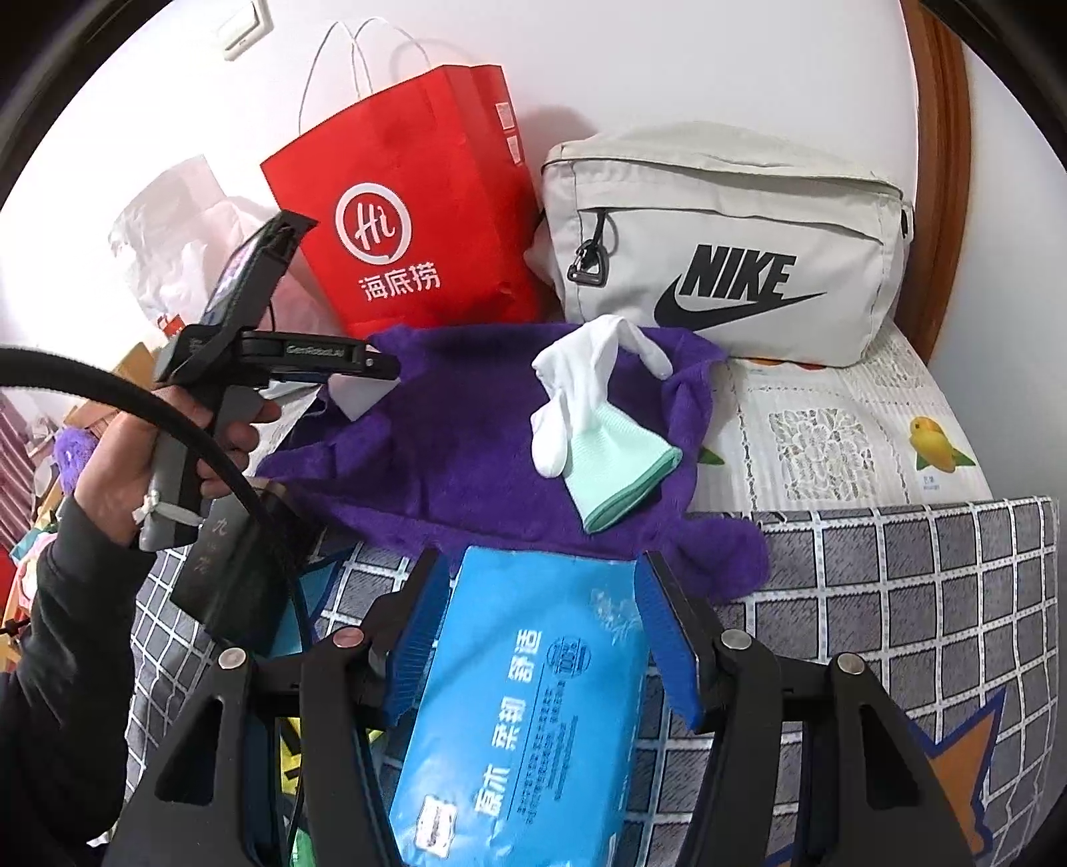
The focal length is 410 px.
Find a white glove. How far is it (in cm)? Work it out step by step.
Position in the image: (575, 368)
Opposite edges: (532, 429), (641, 332)
Apparent size = √((641 - 532)² + (429 - 332)²) = 146 px
Real size ≈ 9.7 cm
Distance = focal length · real size / apparent size = 410 · 9.7 / 146 = 27.2 cm
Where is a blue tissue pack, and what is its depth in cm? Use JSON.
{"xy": [517, 765], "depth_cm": 11.8}
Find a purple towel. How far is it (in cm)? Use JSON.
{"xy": [435, 467], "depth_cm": 29.9}
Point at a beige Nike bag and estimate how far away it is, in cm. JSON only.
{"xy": [772, 248], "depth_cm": 24.9}
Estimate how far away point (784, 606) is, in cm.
18.1
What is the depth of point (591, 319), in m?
0.334
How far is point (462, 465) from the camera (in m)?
0.296
